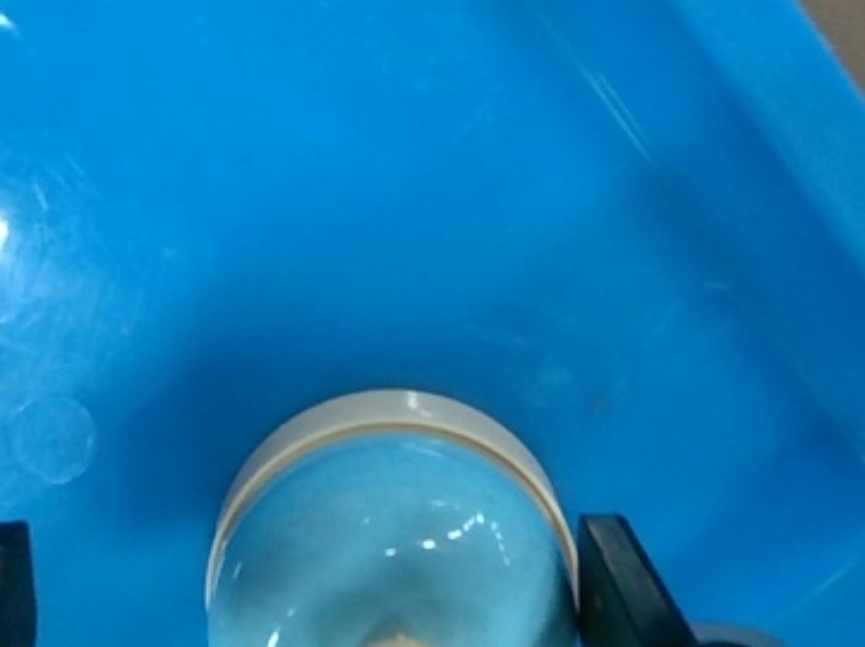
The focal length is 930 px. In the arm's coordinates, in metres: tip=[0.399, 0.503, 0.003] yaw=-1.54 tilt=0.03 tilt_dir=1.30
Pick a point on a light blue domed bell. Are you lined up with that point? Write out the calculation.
Light blue domed bell: at (396, 590)
Going straight down, the gripper lands at: (303, 535)
Error right in the image ≈ 0.016 m
Error up in the image ≈ 0.006 m (as if seen from straight overhead; perspective puts the point's pixel below the landing spot)
Image right, in the arm's axes = (cos(yaw), sin(yaw)) = (cos(-1.54), sin(-1.54)) = (0.031, -1.000)
Image up, in the arm's axes = (-sin(yaw), cos(yaw)) = (1.000, 0.031)
Move = error right × image right + error up × image up = 0.016 × (0.031, -1.000) + 0.006 × (1.000, 0.031) = (0.006, -0.016) m
Target = tip + move = (0.399, 0.503) + (0.006, -0.016) = (0.405, 0.487) m
Length of the move = √(0.006² + (-0.016)²) = 0.017 m
Lined up (within 0.02 m)? 0.017 < 0.02, so yes
